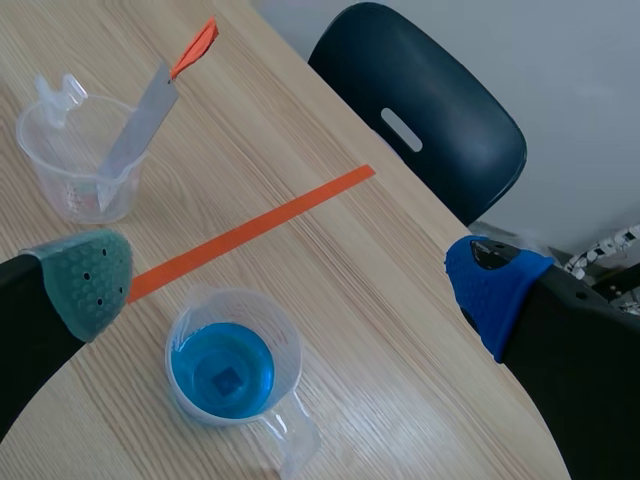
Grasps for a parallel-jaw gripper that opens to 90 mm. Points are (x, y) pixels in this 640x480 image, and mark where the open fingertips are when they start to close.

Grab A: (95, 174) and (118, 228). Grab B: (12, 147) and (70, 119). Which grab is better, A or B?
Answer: A

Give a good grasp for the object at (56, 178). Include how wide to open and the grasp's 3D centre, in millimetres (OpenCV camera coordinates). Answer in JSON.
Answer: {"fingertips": [[95, 64], [222, 77]], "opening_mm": 90, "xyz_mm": [-123, -126, 293]}

